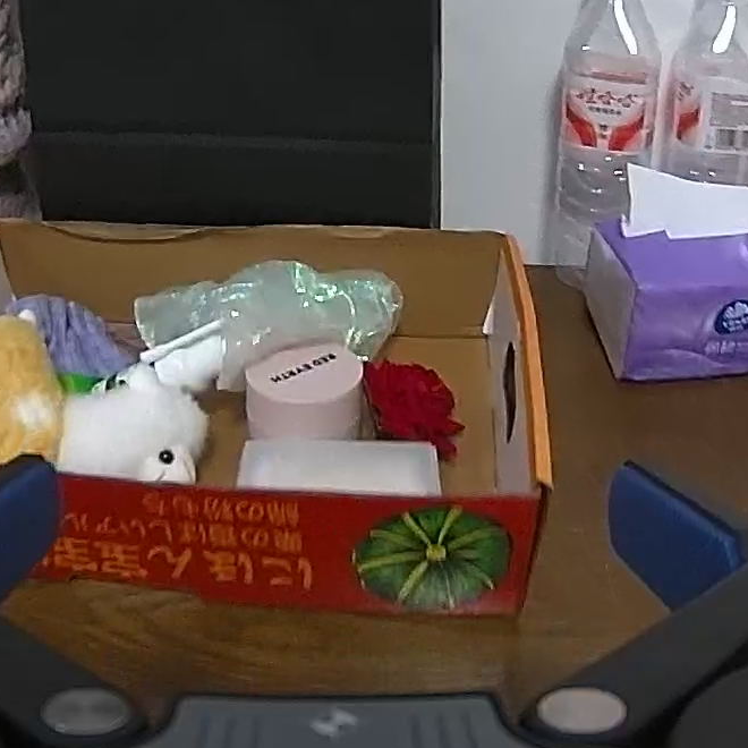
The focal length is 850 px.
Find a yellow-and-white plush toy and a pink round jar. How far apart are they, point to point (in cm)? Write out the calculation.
Yellow-and-white plush toy: at (66, 406), depth ≈ 37.0 cm
Pink round jar: at (305, 381), depth ≈ 38.6 cm
Offset in the image plane ≈ 11.0 cm
Depth offset = 38.6 - 37.0 = 1.6 cm
Total distance = √(offset in the image plane² + depth offset²) = √(11.0² + 1.6²) = 11.1 cm
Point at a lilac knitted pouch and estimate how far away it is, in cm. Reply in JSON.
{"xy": [69, 332], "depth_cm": 47.9}
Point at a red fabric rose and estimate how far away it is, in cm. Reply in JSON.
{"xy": [413, 397], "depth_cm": 39.5}
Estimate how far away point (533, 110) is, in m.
0.57
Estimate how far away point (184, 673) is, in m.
0.30
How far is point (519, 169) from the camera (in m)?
0.60
